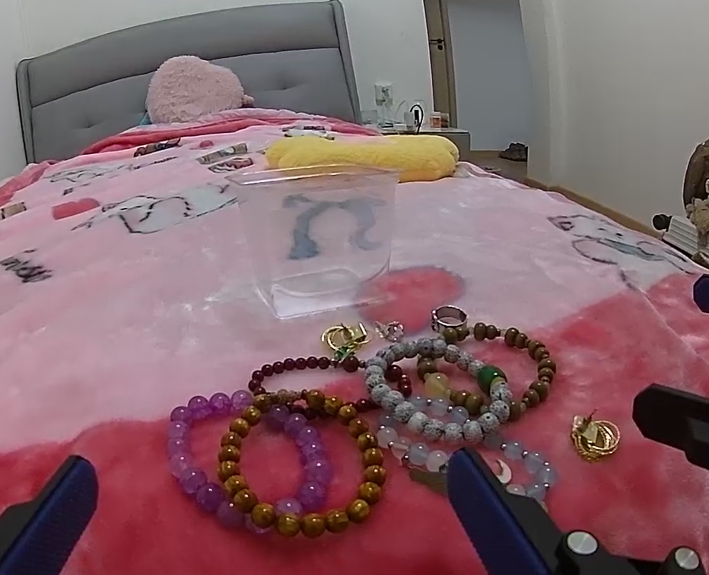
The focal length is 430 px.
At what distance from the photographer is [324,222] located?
0.238 metres

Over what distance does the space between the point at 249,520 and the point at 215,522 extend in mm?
12

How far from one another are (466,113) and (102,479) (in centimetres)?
411.6

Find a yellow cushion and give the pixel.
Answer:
[362, 157]

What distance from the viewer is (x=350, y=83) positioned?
1.852 metres

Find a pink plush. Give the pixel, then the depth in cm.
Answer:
(194, 90), 154.7 cm

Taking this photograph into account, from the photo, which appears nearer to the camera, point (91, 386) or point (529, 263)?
point (91, 386)

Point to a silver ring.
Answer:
(450, 318)

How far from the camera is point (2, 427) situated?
5.86 inches

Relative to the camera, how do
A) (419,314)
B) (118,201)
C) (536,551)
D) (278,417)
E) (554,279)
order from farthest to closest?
(118,201) → (554,279) → (419,314) → (278,417) → (536,551)

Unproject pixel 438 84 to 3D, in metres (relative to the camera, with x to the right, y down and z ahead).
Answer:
(0.821, -1.842, 3.573)

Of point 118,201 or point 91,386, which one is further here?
point 118,201

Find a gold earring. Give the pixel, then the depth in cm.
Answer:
(594, 437), 14.5 cm

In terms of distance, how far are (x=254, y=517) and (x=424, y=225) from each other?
1.027 feet

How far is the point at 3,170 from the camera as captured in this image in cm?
129.1

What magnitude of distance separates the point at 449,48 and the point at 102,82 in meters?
3.016

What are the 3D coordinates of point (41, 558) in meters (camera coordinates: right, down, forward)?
(-0.061, 0.054, 0.056)

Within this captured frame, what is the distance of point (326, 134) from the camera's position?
1399mm

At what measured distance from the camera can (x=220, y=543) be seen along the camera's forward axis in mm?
114

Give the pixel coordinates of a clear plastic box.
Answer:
[317, 241]

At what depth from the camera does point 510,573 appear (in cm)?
7.0

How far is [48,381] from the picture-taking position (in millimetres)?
184
